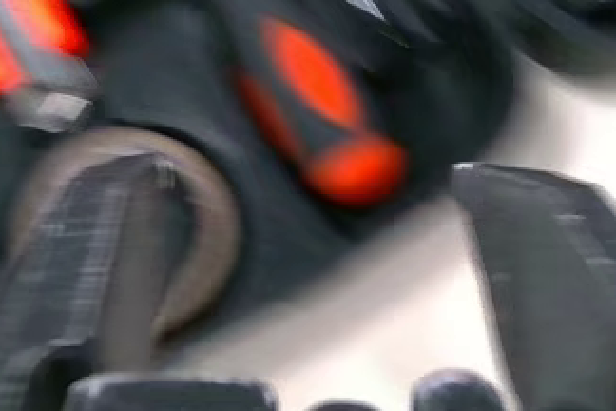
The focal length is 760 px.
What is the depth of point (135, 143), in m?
0.185
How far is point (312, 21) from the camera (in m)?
0.195
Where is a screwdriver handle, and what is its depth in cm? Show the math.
Location: (307, 105)
Edge pixels: (242, 92), (316, 38)
Apparent span = sqrt((316 - 242)**2 + (92 - 38)**2) = 92 px
Real span ~ 2.3 cm
Depth = focal length * real span / apparent span = 760 * 2.3 / 92 = 19.0 cm
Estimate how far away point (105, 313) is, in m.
0.068
